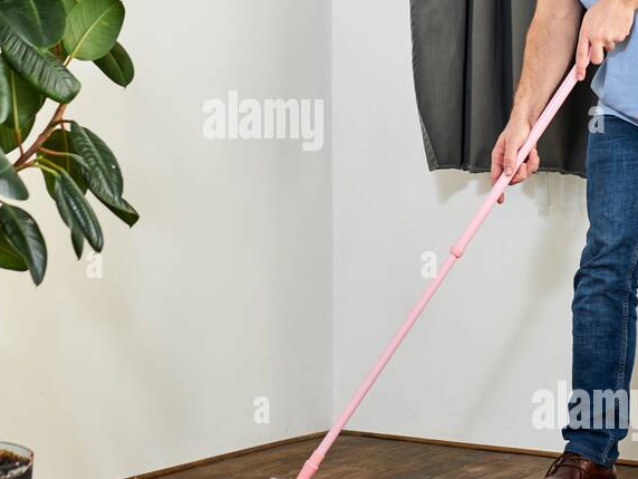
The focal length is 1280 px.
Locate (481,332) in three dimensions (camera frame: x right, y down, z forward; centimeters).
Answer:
(38, 22, 305)

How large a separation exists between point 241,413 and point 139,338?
1.33ft

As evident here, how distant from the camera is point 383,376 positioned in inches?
126

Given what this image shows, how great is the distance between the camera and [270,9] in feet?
10.0

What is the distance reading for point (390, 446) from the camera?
309 cm

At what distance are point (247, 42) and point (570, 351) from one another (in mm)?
1023

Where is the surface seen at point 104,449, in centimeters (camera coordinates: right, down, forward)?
(-43, 42, 259)

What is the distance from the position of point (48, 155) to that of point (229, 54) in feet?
3.37

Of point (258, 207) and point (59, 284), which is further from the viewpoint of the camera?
point (258, 207)

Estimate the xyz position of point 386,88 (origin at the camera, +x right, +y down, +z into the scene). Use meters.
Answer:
(0.17, -0.38, 3.20)

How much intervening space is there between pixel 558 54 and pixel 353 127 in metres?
0.78

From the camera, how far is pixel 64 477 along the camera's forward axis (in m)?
2.49

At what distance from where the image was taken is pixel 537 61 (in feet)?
8.55

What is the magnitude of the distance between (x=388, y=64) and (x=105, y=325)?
1.05 meters

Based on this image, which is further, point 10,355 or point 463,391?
point 463,391

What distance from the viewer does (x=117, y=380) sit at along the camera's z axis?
2.62m

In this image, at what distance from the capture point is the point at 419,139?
10.3 ft

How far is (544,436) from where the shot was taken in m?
2.97

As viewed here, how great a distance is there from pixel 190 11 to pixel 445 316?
954mm

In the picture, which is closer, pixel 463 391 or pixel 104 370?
pixel 104 370

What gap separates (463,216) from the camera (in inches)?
121
